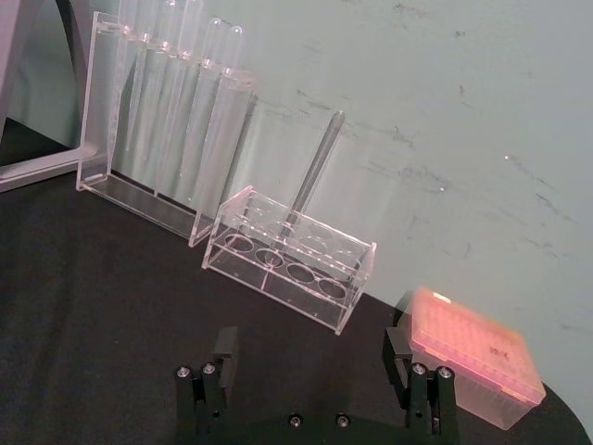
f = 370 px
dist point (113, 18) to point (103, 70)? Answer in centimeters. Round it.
5
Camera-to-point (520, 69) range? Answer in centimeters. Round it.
31
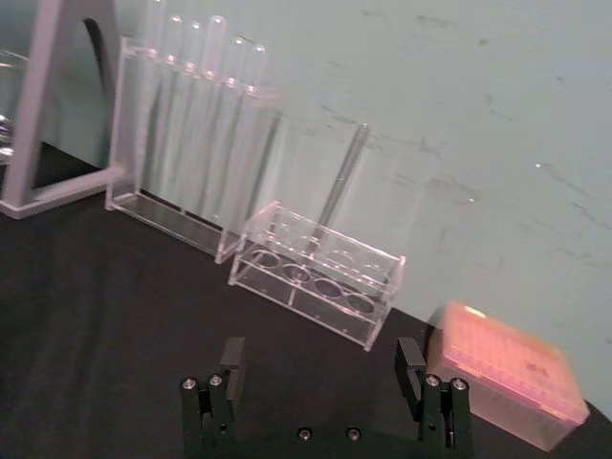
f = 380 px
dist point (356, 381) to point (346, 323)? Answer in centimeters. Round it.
7
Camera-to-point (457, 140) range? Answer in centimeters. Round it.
35
